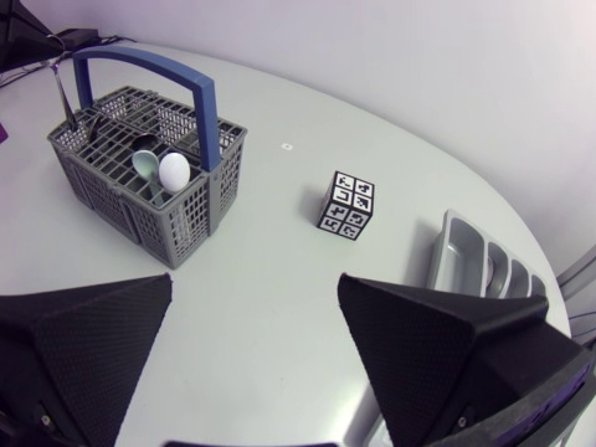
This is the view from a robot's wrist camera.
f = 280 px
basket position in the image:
<152, 168>
